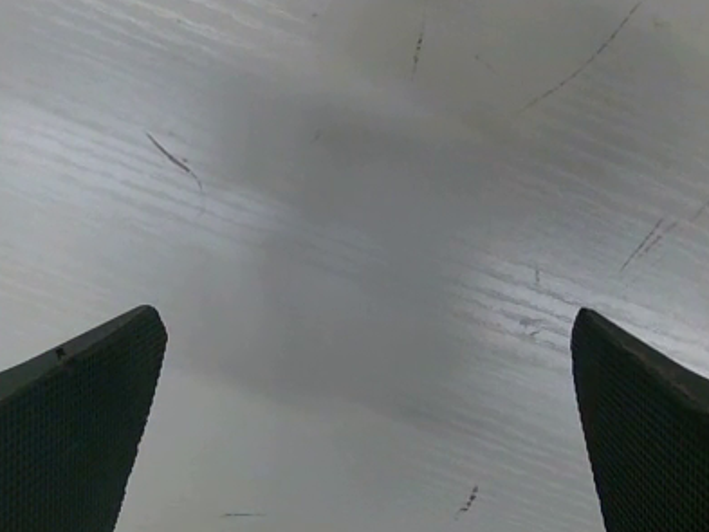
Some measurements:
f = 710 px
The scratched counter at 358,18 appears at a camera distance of 16 centimetres.
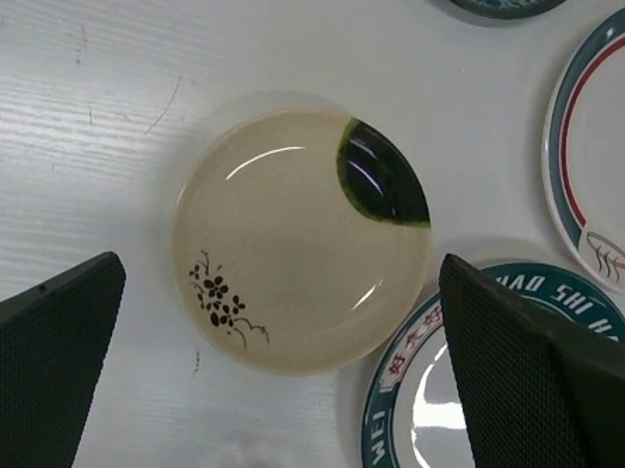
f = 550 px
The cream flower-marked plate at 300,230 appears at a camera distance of 32 centimetres.
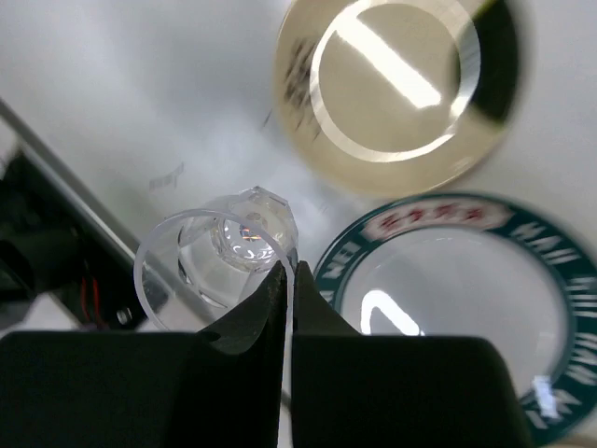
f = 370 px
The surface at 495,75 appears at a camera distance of 21 centimetres.
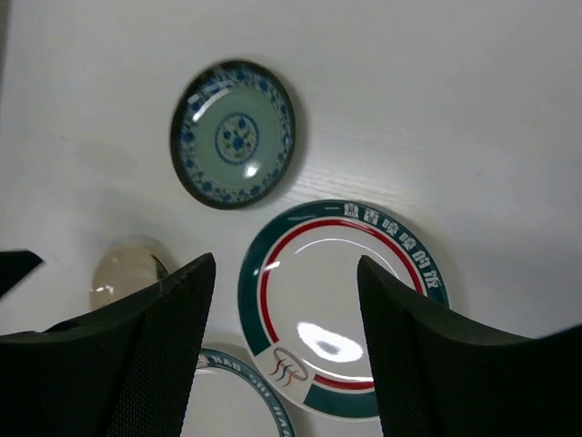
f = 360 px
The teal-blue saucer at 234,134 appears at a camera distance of 37 centimetres.
